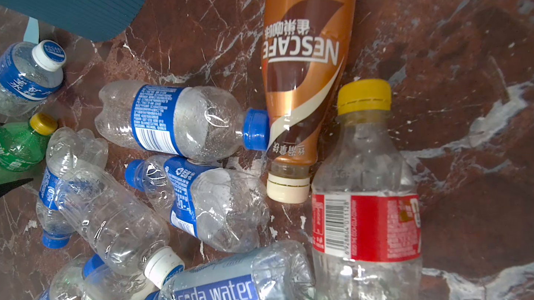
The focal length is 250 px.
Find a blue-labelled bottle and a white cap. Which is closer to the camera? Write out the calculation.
Blue-labelled bottle: at (242, 298), depth ≈ 16.6 cm
White cap: at (47, 52), depth ≈ 32.0 cm
Comparison: 16.6 < 32.0
Answer: blue-labelled bottle
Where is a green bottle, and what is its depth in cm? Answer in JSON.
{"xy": [15, 149], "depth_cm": 36.9}
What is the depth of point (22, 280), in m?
0.450
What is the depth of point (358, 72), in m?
0.185
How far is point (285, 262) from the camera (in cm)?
16.6
